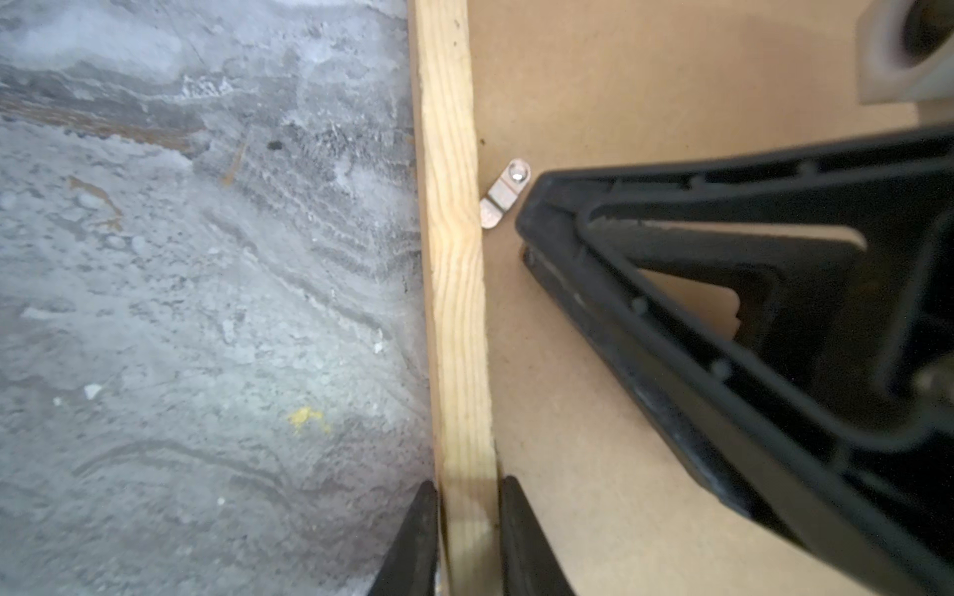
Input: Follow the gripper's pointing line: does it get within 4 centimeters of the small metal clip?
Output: no
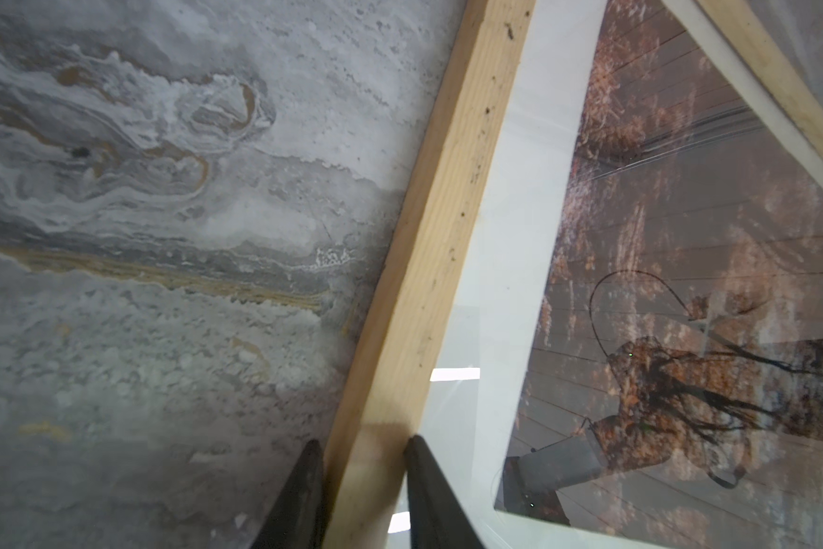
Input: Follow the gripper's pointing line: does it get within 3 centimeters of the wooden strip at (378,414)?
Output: yes
